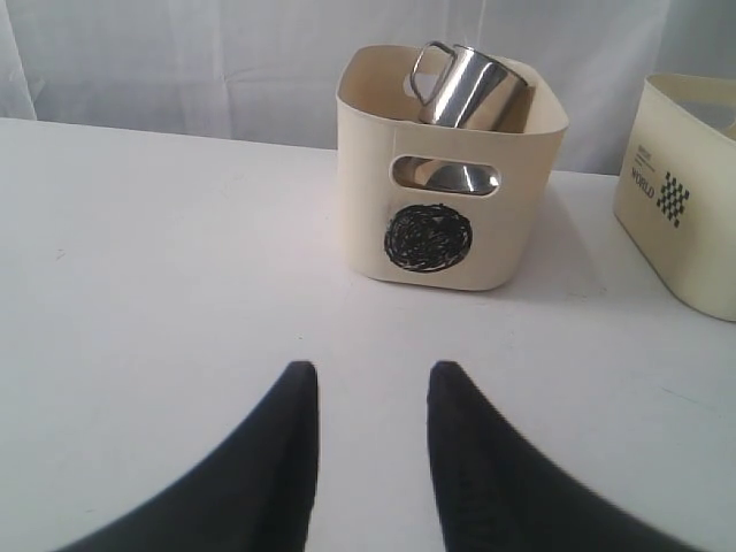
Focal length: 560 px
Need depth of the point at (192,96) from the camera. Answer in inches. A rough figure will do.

29 in

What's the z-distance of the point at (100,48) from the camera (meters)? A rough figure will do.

0.72 m

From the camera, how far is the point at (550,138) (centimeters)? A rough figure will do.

39 cm

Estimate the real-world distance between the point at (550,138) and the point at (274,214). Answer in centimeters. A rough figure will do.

28 cm

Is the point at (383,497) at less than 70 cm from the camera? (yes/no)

yes

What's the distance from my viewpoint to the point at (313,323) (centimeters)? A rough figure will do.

42 cm

